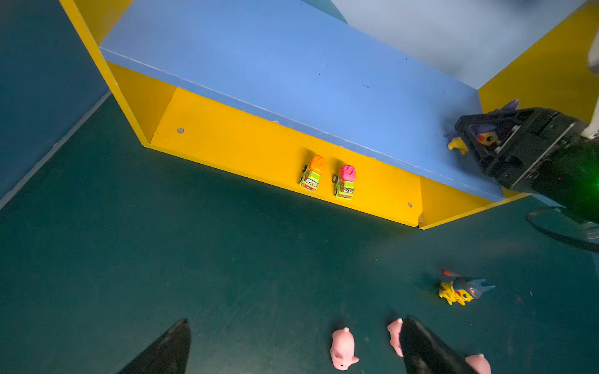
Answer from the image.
Question for the scene: gripper goes 0.2 m ahead in its facing direction — is the pig at pixel 343,351 still beyond it? Reply YES or NO.
Answer: NO
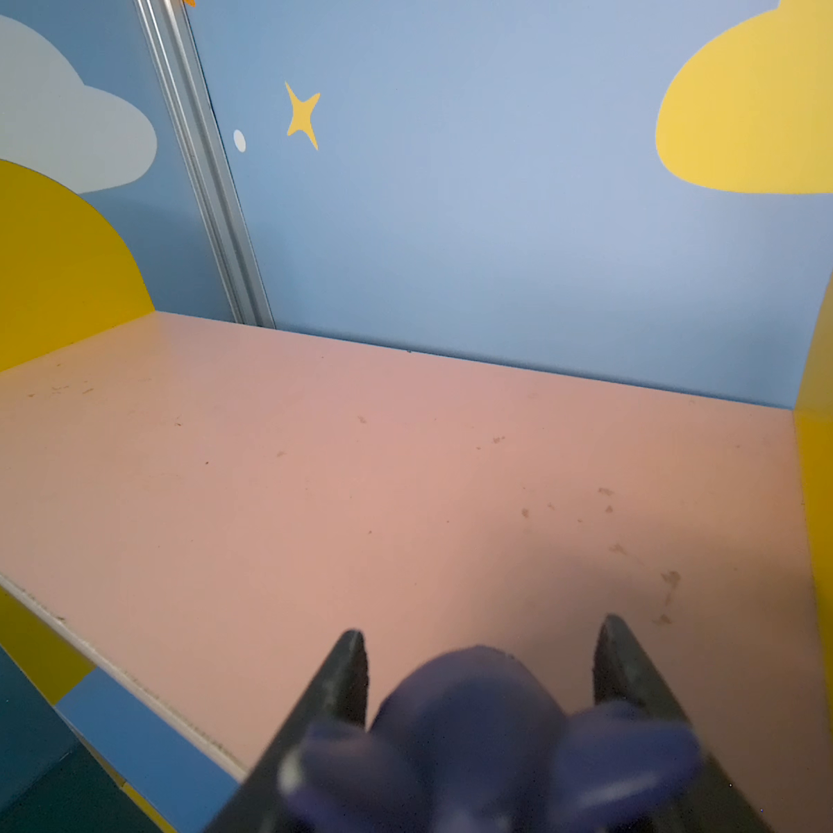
Question for the scene: gripper goes 0.2 m ahead in its facing direction — is the pink board at pixel 371,470 still beyond it? Reply YES or NO.
Answer: NO
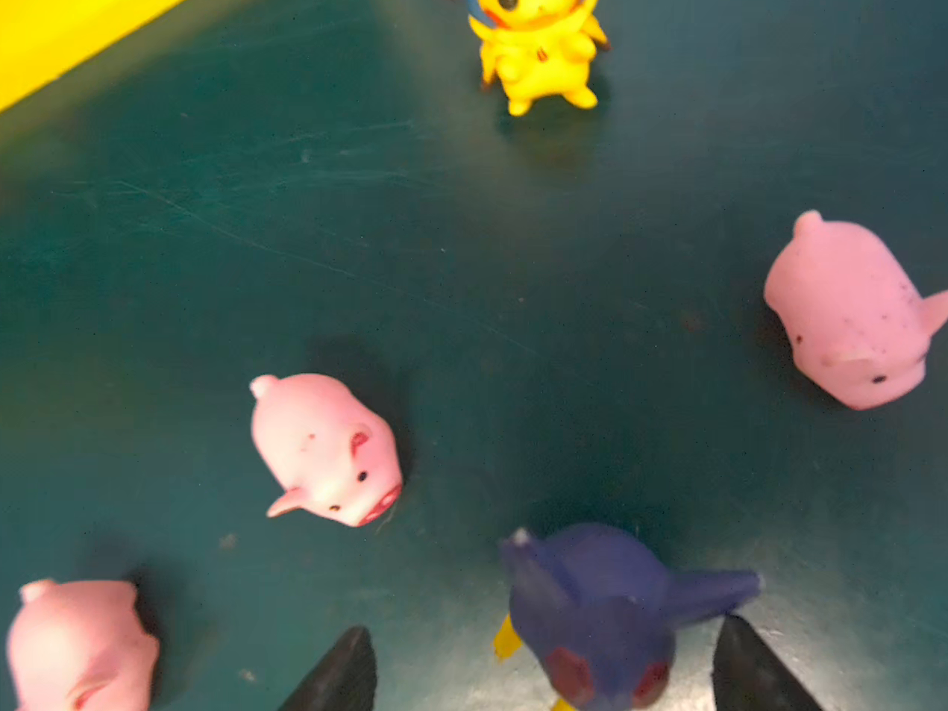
Question for the scene: gripper goes 0.1 m ahead in its facing direction — is the spotted pig at pixel 854,312 still beyond it? Reply YES or NO.
Answer: NO
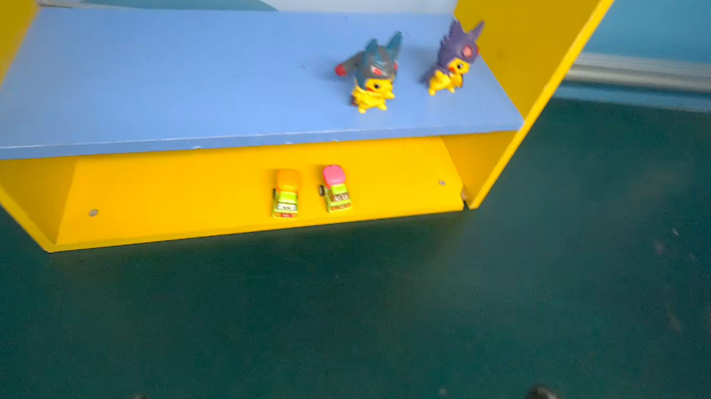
Question for the scene: gripper goes 0.56 m ahead in its facing direction — is the blue board at pixel 158,84 still beyond it? Reply YES or NO.
Answer: NO
